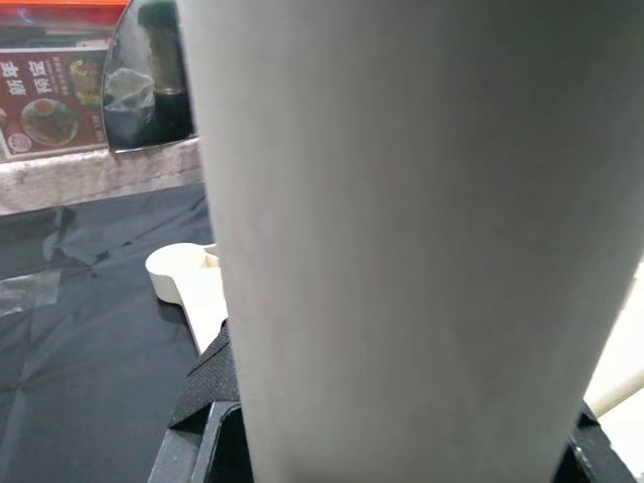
Q: What's the depth to the surface at x=270, y=335 in inches?
A: 2.1
Q: From the camera's point of view, which is nearer: the surface at x=69, y=397 or the surface at x=249, y=126?
A: surface at x=249, y=126
Q: Is the surface at x=372, y=326 further back in the scene than the surface at x=42, y=429? Yes or no?
A: no
Q: From the camera's viewpoint, is the surface at x=106, y=351 closer in than the surface at x=595, y=163? Yes or no?
A: no
Q: Not the pixel distance, the real one: how far is the surface at x=69, y=397 from the surface at x=106, y=351 in inches?
A: 1.8
Q: distance from the surface at x=372, y=326 to the surface at x=42, y=429 in inches?
A: 12.2
